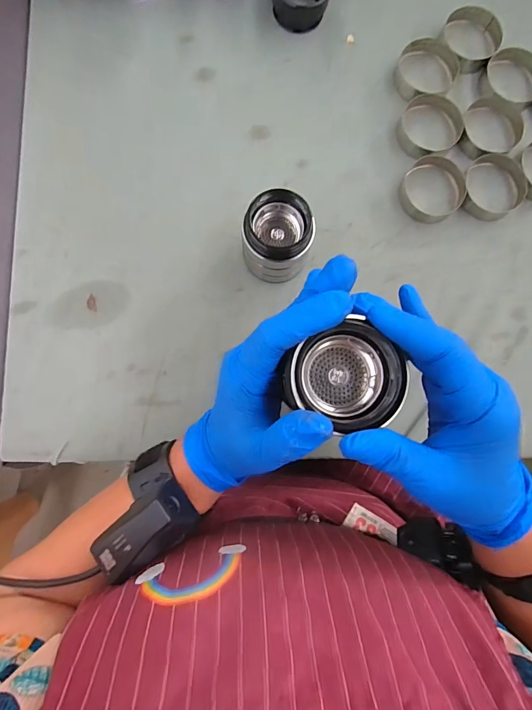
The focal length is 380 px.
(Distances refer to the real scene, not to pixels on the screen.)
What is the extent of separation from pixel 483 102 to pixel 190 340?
1.369ft

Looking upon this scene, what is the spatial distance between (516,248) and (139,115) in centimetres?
42.6

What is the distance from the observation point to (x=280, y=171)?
40.2cm

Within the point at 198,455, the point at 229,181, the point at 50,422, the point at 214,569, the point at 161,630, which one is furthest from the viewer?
the point at 229,181

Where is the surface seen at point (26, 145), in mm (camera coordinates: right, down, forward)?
(-249, -218, 395)

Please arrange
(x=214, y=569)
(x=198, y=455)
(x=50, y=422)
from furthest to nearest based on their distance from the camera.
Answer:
(x=50, y=422), (x=198, y=455), (x=214, y=569)

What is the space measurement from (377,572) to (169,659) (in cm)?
12.3

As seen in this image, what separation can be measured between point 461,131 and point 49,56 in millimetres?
443

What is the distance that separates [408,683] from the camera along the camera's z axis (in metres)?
0.171

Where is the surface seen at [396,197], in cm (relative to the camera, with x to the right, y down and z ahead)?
(14.0, -16.9, 40.7)

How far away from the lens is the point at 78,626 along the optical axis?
198 mm

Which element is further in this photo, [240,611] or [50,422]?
[50,422]

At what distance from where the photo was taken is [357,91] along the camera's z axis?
1.374ft

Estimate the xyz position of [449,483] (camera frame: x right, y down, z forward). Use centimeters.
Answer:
(9.8, 6.9, 20.3)

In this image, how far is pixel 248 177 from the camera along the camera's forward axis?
1.306ft

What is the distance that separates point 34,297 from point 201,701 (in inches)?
14.01

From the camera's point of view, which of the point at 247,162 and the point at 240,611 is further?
the point at 247,162

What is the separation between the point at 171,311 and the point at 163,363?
0.053 m

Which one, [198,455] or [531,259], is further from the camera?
[531,259]

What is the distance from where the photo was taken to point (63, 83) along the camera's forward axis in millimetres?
399

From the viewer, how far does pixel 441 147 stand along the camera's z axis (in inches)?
16.00

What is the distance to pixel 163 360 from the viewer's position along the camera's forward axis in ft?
1.228

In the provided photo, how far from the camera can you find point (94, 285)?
37.9 cm
